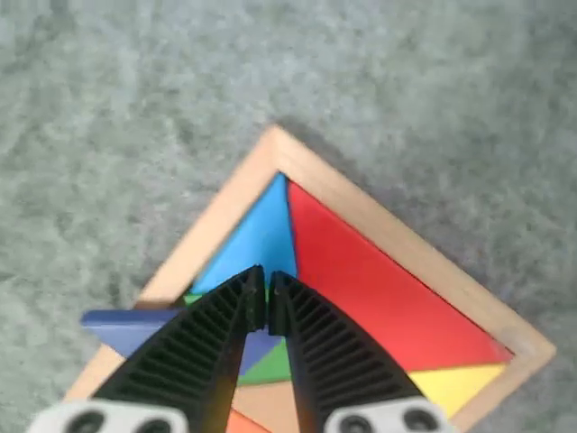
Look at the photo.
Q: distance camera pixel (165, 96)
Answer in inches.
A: Roughly 4.8 in from the viewpoint.
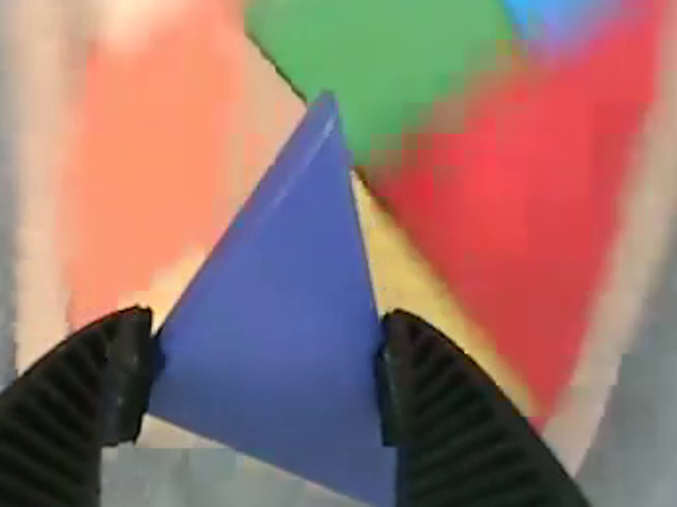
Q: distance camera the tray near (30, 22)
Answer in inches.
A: Roughly 5.6 in from the viewpoint.
